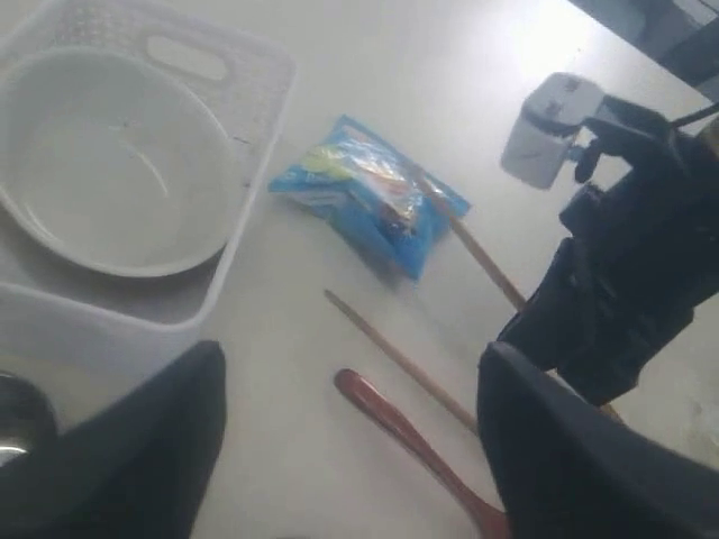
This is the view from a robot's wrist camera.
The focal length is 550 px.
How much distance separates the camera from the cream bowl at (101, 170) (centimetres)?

Estimated at 31.2 cm.

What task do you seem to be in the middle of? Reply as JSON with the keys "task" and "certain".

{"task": "possibly sorting or tidying tableware and other items on a table", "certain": false}

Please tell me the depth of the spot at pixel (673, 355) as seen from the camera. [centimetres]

Roughly 45.2 cm.

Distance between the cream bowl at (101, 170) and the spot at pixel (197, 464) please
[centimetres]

Looks like 25.3 cm.

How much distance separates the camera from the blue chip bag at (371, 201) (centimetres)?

36.7 cm, roughly.

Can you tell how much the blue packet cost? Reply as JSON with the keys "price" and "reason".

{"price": null, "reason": "I can't tell what it cost from the photo"}

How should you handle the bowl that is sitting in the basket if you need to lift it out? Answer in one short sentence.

Grip it firmly by the rim and lift it slowly, keeping it level and clear of the basket's sides.

